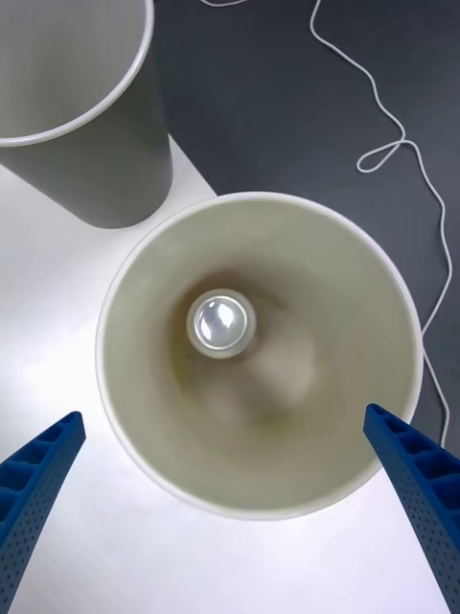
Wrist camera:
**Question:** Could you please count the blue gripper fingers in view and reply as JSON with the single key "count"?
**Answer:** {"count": 2}

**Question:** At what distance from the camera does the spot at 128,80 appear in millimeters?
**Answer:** 284 mm

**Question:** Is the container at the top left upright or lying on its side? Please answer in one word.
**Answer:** Upright

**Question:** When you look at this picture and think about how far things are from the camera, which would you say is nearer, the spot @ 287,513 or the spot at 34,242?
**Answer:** the spot @ 287,513

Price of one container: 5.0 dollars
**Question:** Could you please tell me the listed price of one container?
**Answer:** 5.0 dollars

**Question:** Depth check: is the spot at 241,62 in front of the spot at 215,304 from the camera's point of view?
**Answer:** no

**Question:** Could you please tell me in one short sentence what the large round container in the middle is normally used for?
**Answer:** It is normally used for holding things.

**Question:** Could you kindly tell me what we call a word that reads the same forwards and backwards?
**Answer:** A palindrome

